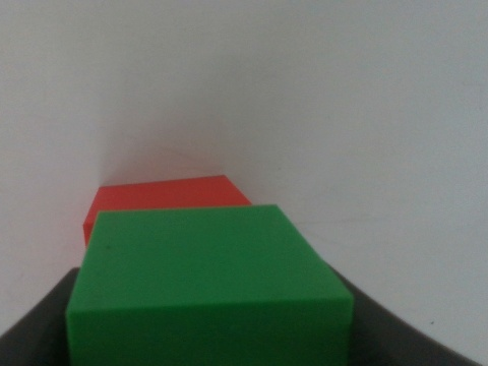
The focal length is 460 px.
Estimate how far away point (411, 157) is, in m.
0.19
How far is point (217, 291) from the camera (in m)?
0.09
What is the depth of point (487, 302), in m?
0.20
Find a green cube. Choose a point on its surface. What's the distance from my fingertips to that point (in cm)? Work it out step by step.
Where the fingertips would meet: at (206, 295), depth: about 11.9 cm
Green cube: at (208, 289), depth: about 9.1 cm
Forward = object depth - fingertip depth = 9.1 - 11.9 = -2.8 cm
Right of the fingertips: about 0.0 cm
Down from the fingertips: about -0.8 cm
Straight-line distance = sqrt(forward^2 + right^2 + down^2) = sqrt((-2.8)^2 + 0.0^2 + (-0.8)^2) = 2.9 cm
